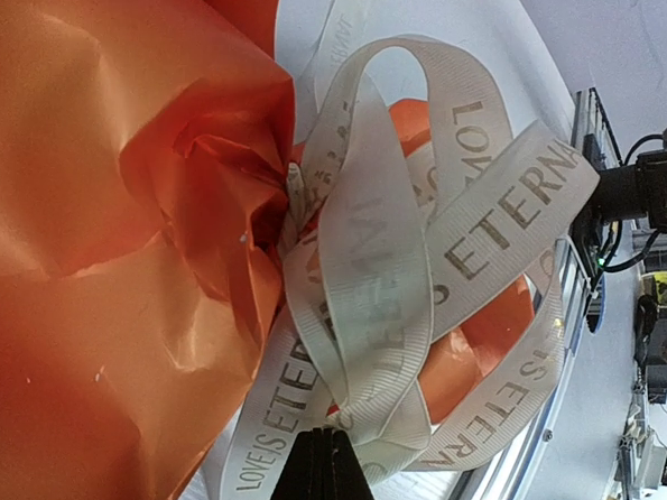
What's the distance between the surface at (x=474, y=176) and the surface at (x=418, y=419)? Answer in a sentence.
The distance is about 6.5 cm.
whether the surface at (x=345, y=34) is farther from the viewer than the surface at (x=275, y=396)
yes
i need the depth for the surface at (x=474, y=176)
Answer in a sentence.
It's 8.7 cm away.
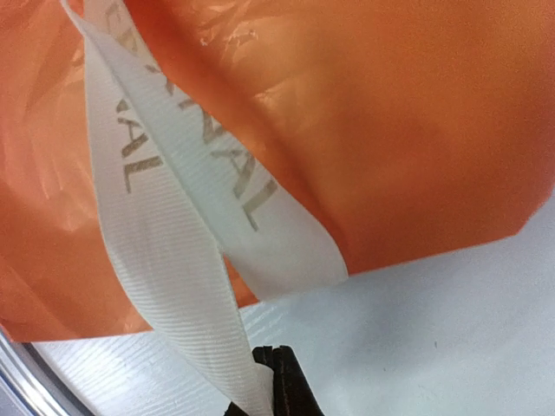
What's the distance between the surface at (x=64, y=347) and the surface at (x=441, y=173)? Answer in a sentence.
The distance is about 22.0 cm.
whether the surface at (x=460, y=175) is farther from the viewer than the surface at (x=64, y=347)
no
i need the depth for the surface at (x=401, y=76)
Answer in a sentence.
It's 8.6 cm away.
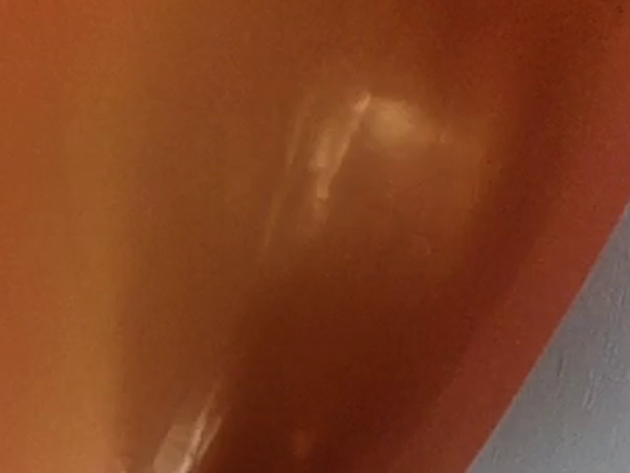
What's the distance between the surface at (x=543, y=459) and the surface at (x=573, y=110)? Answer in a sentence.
The distance is about 4.2 cm.
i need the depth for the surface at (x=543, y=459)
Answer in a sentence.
It's 8.2 cm away.
